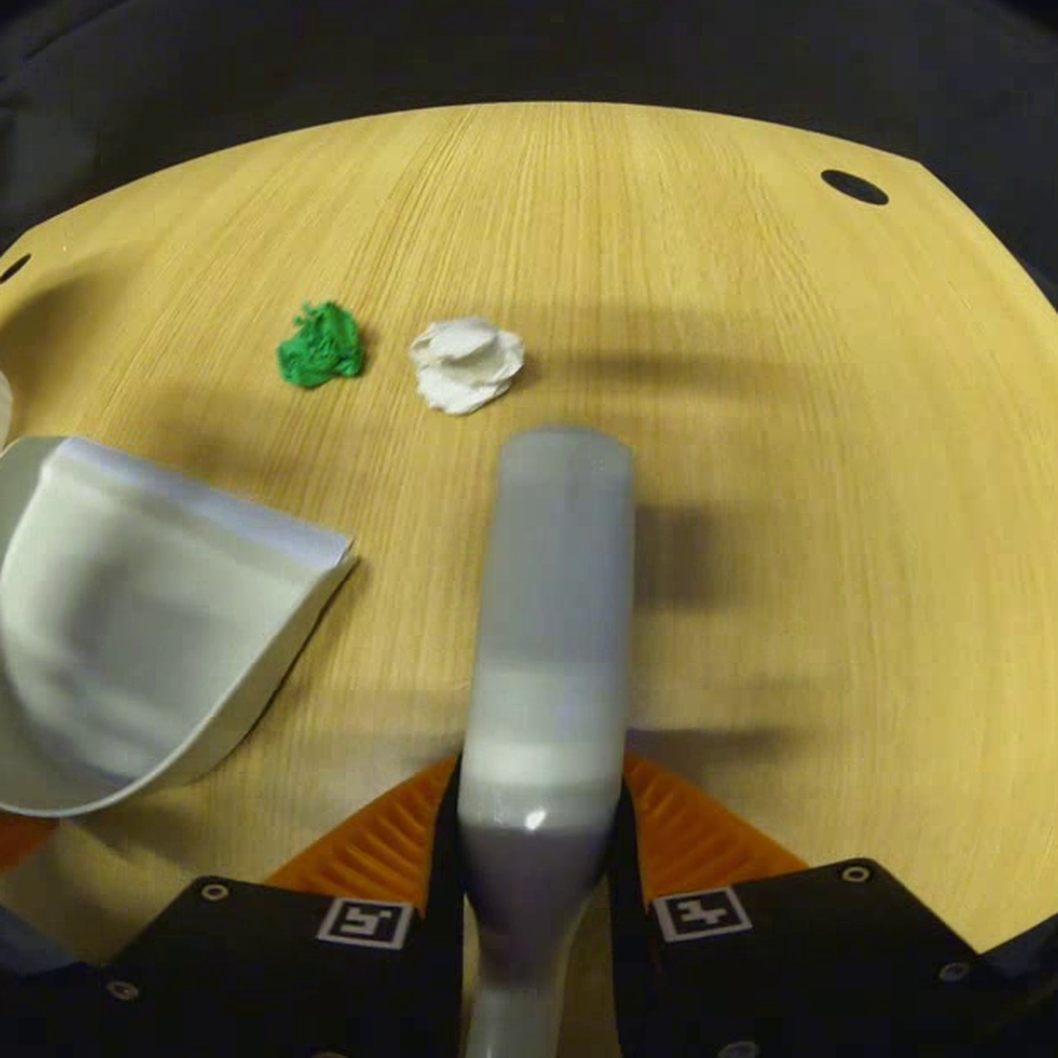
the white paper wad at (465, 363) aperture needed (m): 0.044
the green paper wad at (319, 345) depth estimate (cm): 21.6
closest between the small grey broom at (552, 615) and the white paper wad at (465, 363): small grey broom
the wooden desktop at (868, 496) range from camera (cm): 19.5
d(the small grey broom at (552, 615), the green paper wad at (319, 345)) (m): 0.174
